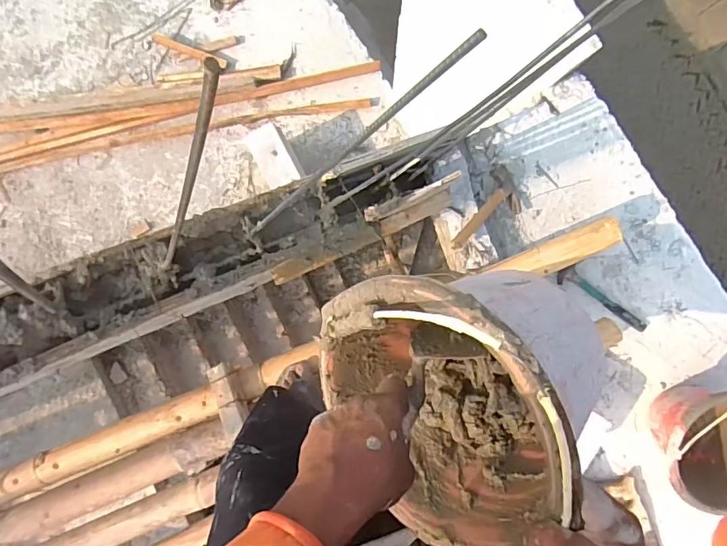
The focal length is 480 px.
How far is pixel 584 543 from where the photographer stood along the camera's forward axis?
31.1 cm

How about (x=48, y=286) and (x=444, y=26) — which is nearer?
(x=48, y=286)

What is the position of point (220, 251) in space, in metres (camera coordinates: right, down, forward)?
(-0.261, -0.039, 0.869)

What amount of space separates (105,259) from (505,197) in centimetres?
89.9

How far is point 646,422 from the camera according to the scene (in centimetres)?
123.8

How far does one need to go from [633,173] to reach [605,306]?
34.8 cm

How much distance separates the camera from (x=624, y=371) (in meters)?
1.242

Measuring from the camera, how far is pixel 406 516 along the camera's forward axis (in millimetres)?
506

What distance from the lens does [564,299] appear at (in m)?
0.470

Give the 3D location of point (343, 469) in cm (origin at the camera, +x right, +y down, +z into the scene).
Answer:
(-1.4, 13.7, 33.0)

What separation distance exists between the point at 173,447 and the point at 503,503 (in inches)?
32.45

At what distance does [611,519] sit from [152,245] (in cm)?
72.1

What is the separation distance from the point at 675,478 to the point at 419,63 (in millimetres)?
2299

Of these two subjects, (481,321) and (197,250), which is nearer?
(481,321)

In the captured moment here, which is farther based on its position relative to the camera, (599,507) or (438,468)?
(438,468)

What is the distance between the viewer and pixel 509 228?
1222mm

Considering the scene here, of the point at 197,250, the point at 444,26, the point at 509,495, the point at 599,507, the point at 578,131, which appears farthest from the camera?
the point at 444,26

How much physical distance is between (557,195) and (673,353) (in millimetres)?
506

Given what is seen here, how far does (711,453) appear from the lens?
120.0 cm

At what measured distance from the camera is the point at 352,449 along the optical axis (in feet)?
1.129

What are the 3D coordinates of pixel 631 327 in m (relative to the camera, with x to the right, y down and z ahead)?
(0.688, 0.140, 1.220)

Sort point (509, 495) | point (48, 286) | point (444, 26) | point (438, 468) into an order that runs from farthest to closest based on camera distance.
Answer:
point (444, 26), point (48, 286), point (438, 468), point (509, 495)

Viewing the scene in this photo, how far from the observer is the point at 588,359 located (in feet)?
1.429
